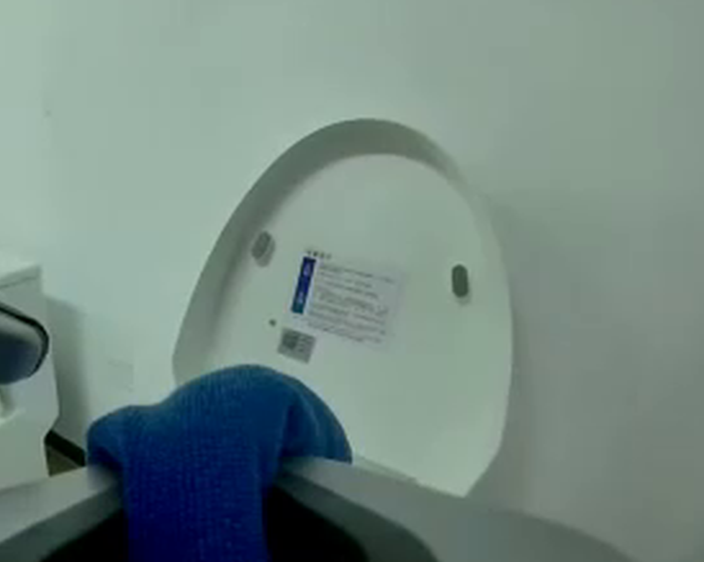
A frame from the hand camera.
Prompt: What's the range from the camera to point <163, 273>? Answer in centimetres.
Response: 71 centimetres

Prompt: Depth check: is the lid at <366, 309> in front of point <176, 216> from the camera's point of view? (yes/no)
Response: yes

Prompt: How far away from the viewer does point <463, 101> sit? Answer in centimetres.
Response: 54 centimetres

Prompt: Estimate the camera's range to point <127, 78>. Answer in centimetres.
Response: 61 centimetres

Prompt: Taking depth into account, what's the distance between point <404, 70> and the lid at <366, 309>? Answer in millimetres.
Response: 342 millimetres

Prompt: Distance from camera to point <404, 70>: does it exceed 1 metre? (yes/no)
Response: no

